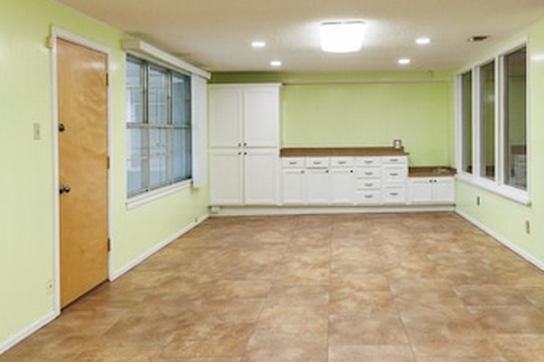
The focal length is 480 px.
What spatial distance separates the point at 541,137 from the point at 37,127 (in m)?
3.90

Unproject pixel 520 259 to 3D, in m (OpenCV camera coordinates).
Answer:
(2.36, 0.76, 4.24)

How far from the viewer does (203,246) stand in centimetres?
555

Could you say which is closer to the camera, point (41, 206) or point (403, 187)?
point (41, 206)

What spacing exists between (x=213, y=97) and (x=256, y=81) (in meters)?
0.70

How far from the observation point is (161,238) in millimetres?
5654

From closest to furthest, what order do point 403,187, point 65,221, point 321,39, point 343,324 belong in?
point 343,324 < point 65,221 < point 321,39 < point 403,187

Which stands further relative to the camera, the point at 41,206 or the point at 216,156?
the point at 216,156

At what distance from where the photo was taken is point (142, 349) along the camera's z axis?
3.00 meters

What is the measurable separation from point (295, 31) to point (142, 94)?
6.21ft

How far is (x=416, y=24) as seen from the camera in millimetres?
4034

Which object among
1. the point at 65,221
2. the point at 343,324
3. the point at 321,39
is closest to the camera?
the point at 343,324

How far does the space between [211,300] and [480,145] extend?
3.98m

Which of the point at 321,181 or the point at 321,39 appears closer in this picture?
the point at 321,39

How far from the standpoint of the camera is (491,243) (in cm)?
491

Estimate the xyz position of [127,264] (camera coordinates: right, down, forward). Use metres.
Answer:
(-1.26, 0.76, 4.80)

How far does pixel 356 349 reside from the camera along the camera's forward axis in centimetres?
273

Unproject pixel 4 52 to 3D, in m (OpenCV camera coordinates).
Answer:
(-1.52, -0.76, 3.13)

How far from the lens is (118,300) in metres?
3.94

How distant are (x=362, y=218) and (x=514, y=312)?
378 centimetres

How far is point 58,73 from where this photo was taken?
3.69 meters

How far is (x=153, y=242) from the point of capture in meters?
5.43

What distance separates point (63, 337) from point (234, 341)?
1081 mm
